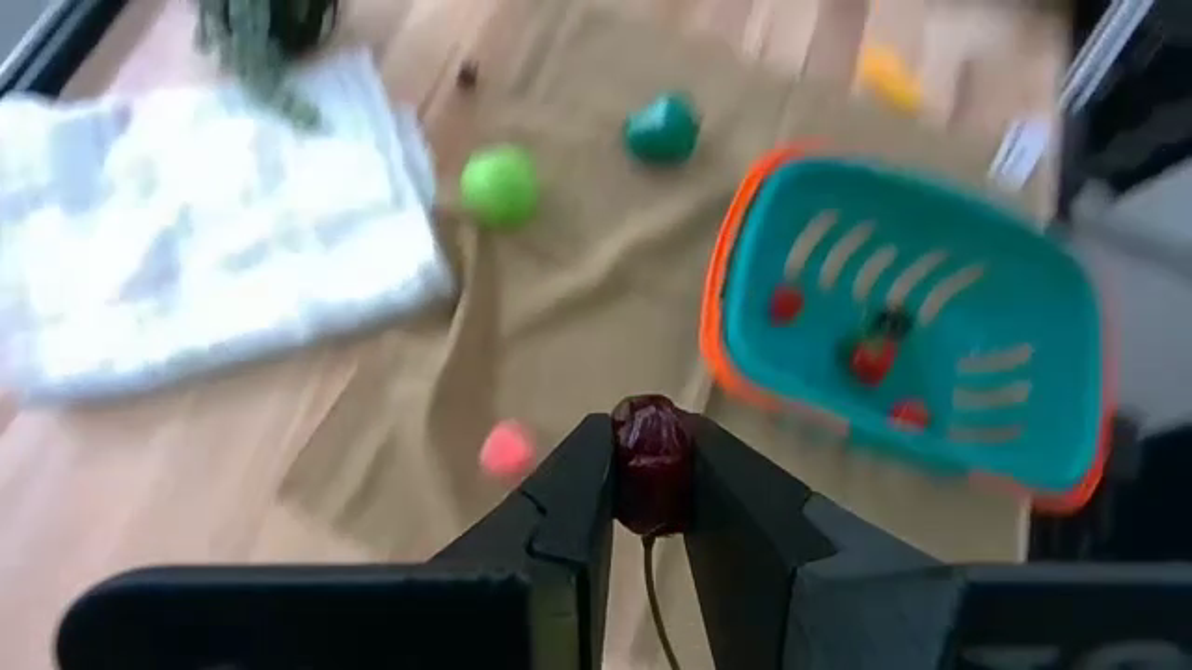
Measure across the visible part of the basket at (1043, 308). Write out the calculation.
Physical span ≈ 23.6 cm
Opposite edges: (715, 248), (1104, 384)
Apparent span = √((1104 - 715)² + (384 - 248)²) = 412 px
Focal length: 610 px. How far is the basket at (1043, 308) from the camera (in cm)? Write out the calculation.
Distance = focal length × physical span / apparent span = 610 × 23.6 / 412 = 34.9 cm
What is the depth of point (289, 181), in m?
0.389
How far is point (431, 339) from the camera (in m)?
0.384
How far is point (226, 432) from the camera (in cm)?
36.0
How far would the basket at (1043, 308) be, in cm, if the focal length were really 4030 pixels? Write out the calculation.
Distance = focal length × physical span / apparent span = 4030 × 23.6 / 412 = 230.8 cm
